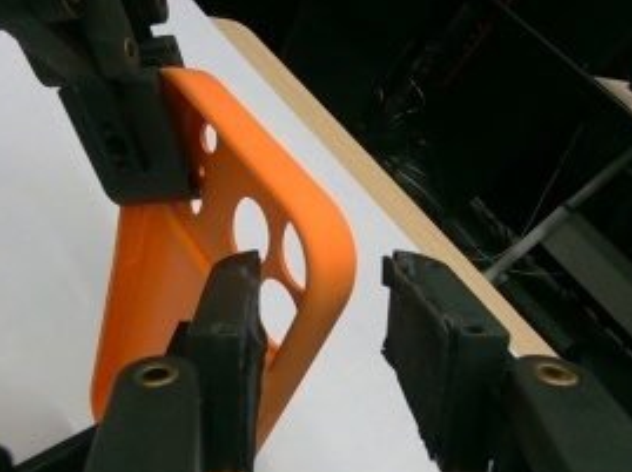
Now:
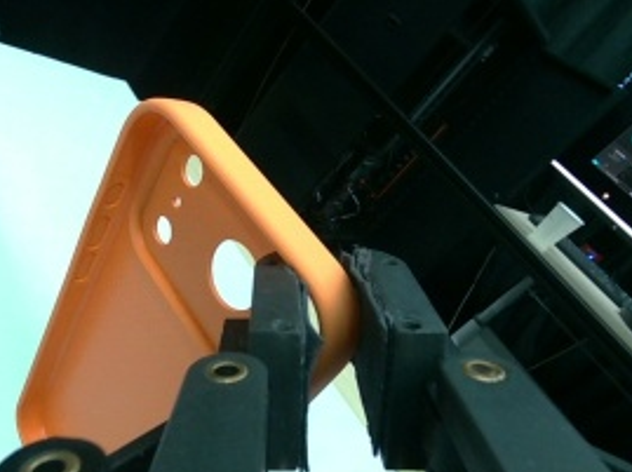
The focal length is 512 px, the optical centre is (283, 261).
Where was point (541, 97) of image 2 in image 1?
out of view
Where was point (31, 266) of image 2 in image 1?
hidden
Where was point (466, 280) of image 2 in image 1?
[550, 164]
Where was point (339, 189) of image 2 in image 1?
[402, 82]
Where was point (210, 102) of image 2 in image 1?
[256, 5]
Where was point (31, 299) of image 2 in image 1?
hidden
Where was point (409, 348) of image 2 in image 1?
on the gripper
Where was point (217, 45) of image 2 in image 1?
out of view
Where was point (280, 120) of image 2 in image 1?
[333, 15]
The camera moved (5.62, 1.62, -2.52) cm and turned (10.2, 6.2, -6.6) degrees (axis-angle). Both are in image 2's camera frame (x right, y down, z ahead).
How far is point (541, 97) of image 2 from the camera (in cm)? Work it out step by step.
Same point in image 1: out of view, so can't triangulate
Depth by eye ~ 158.8 cm
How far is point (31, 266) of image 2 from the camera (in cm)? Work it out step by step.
Same point in image 1: hidden, so can't triangulate
Depth by eye ~ 35.2 cm
